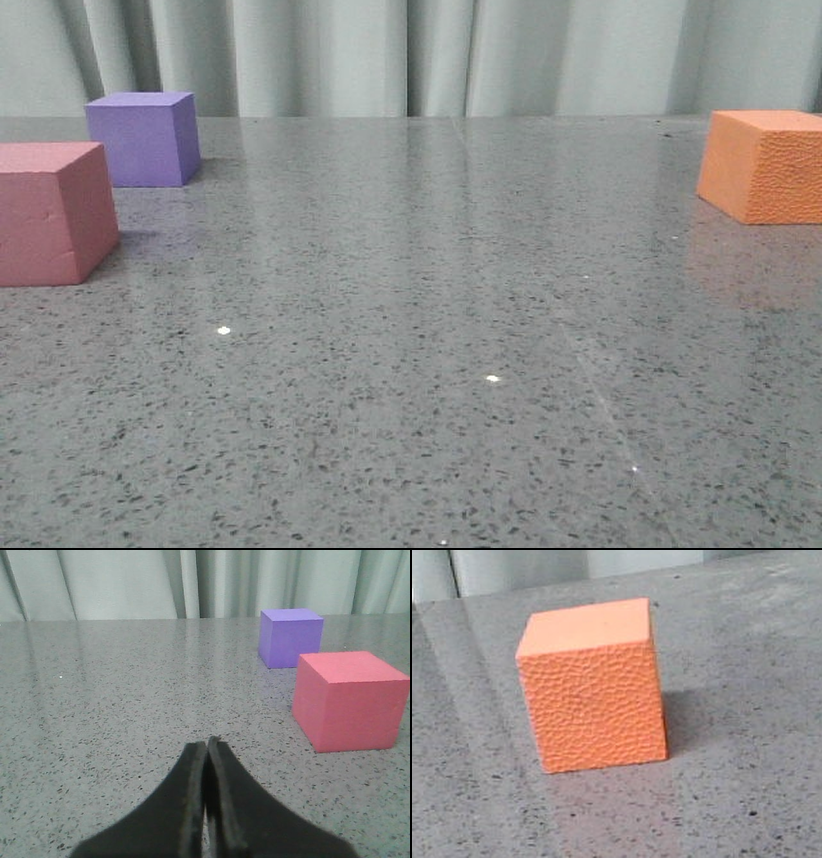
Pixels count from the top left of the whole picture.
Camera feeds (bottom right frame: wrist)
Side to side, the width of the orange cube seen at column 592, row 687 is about 6.0 cm.
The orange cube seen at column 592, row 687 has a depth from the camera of 30.5 cm.
